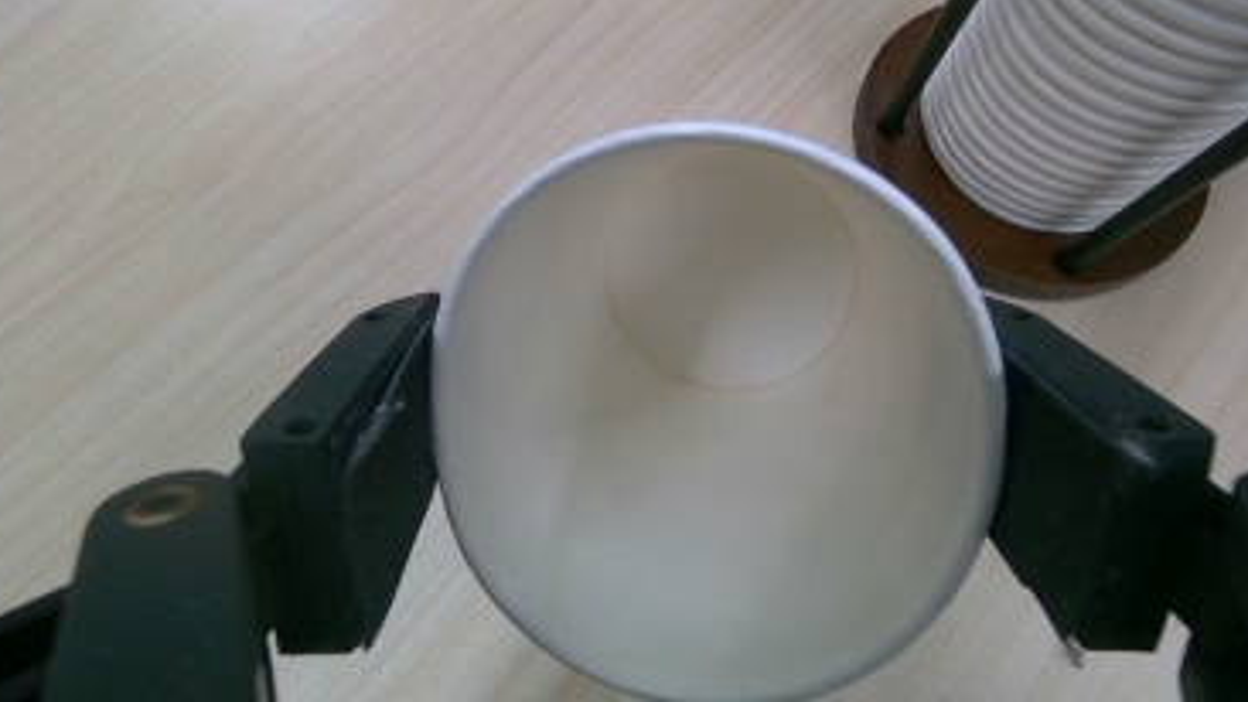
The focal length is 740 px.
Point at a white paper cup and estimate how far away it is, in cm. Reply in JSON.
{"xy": [721, 373], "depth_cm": 14.3}
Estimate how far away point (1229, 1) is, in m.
0.136
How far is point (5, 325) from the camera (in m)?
0.208
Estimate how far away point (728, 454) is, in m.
0.121
